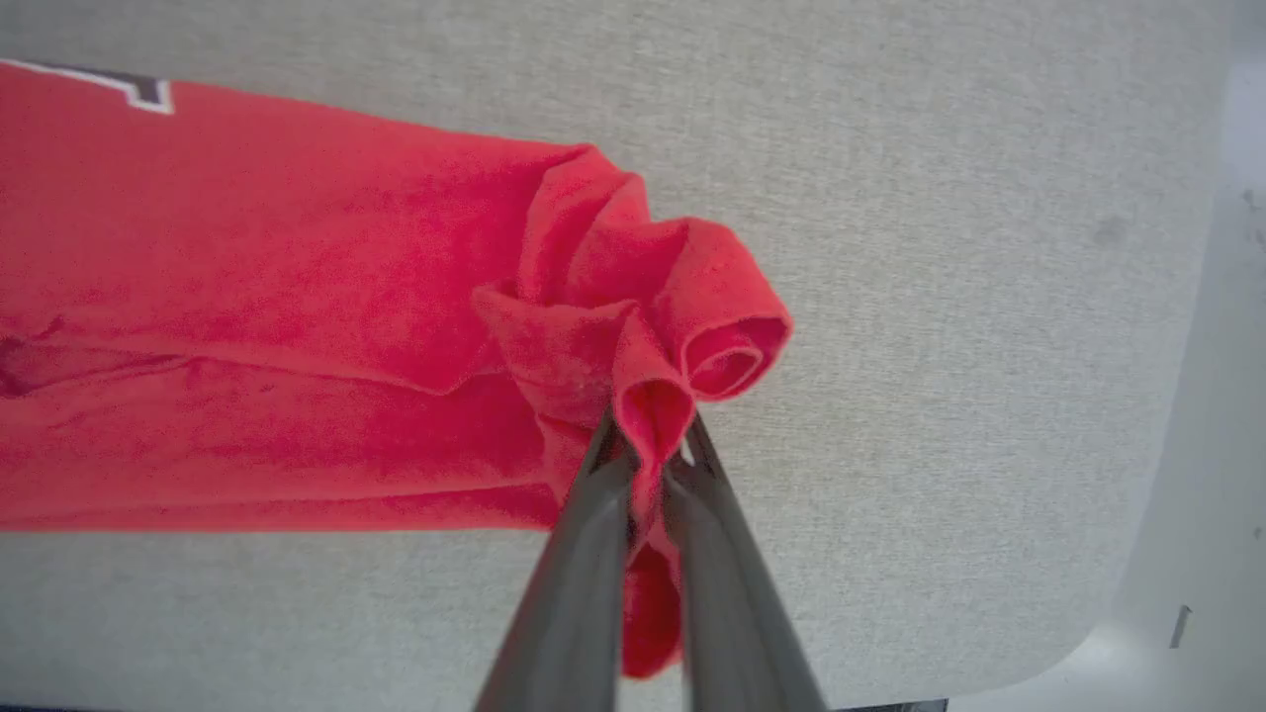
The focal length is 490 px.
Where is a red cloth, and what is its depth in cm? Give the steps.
Location: (340, 303)
Edges: (318, 529), (412, 124)
Apparent size = √((412 - 318)² + (529 - 124)²) = 416 px
Real size ≈ 12.8 cm
Depth = focal length × real size / apparent size = 490 × 12.8 / 416 = 15.1 cm
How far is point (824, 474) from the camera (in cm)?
18.9
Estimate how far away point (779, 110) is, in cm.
16.5
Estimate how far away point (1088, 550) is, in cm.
21.7
